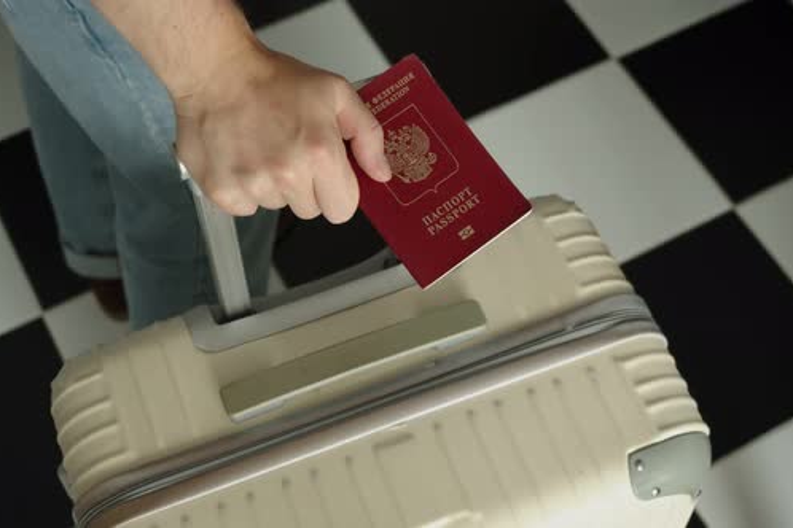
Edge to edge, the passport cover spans 75 millimeters.
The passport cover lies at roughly 758 millimeters from the camera.
